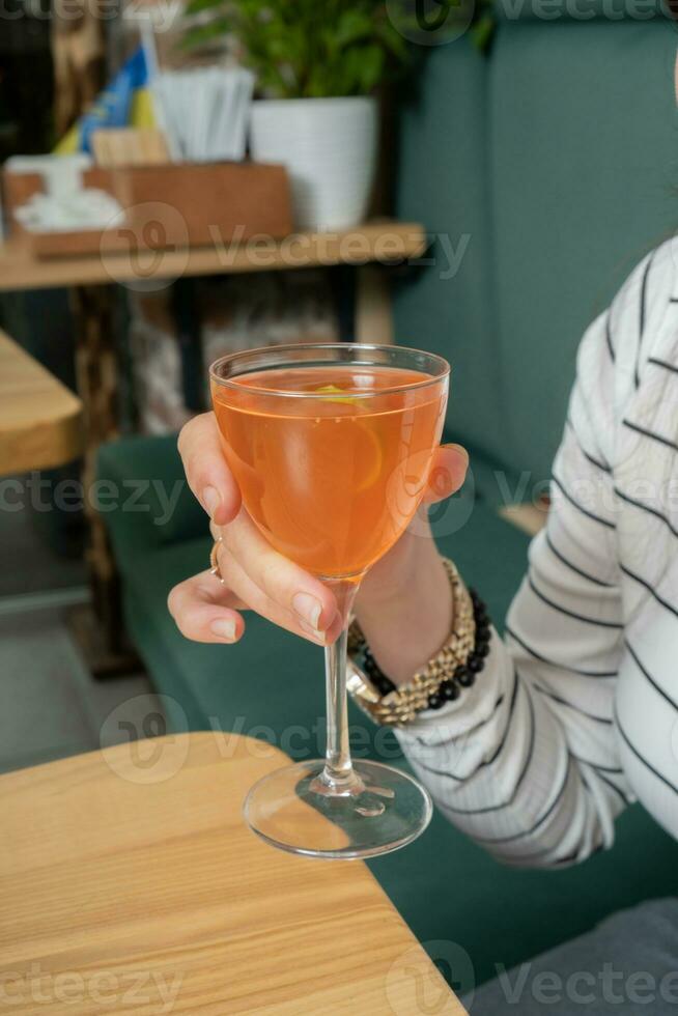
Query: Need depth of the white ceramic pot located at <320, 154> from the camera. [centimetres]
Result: 160.3cm or so.
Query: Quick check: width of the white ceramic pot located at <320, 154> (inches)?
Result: Looks like 5.2in.
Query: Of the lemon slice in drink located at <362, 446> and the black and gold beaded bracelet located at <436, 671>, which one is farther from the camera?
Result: Looks like the black and gold beaded bracelet.
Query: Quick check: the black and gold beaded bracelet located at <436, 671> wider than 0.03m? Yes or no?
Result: yes
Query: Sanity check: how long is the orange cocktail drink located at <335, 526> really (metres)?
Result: It measures roughly 0.162m.
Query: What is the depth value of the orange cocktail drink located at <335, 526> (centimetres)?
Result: About 54.4cm.
